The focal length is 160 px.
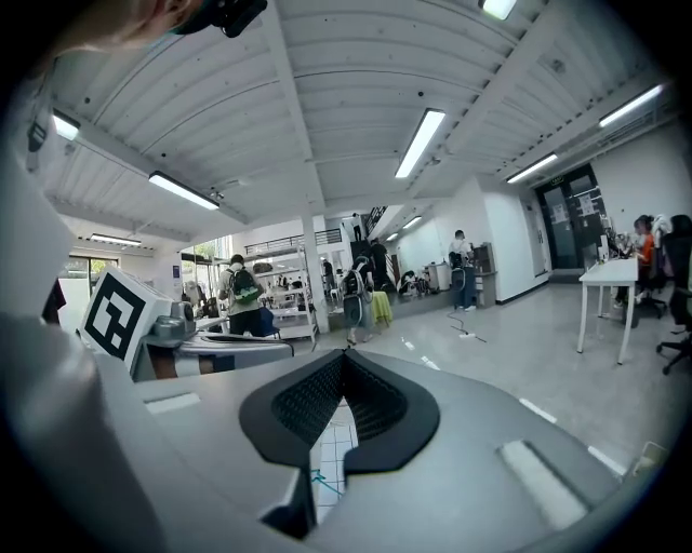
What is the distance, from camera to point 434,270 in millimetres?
4303

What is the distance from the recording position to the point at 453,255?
3.037 metres

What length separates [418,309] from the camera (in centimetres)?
352.6

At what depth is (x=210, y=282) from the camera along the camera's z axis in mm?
6260

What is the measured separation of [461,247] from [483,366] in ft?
8.008

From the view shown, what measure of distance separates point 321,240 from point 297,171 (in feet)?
10.051

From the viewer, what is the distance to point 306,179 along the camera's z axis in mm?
2563

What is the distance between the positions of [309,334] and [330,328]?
1.863 feet

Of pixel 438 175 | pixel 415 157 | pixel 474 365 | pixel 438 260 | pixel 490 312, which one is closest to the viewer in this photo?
pixel 474 365

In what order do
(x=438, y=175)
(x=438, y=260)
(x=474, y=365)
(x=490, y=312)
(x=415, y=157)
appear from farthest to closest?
(x=438, y=260) → (x=438, y=175) → (x=490, y=312) → (x=415, y=157) → (x=474, y=365)

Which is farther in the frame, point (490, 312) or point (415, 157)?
point (490, 312)

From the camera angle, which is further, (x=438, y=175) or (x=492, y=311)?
(x=438, y=175)

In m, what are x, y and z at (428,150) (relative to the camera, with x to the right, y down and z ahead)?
(1.304, -1.935, 2.091)

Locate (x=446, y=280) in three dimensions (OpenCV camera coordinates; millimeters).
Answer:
(2704, 224, 4059)

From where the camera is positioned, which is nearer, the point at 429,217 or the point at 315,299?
the point at 315,299

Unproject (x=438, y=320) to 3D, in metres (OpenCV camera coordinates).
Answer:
(1.765, 0.929, 2.846)

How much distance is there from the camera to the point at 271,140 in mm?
1560

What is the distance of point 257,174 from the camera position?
208.9 cm

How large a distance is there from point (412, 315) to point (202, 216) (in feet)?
16.768

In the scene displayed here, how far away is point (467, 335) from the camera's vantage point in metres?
1.979

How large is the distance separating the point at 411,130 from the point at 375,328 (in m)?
3.320

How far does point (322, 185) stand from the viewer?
9.389 ft

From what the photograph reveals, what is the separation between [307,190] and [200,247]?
19.566 feet
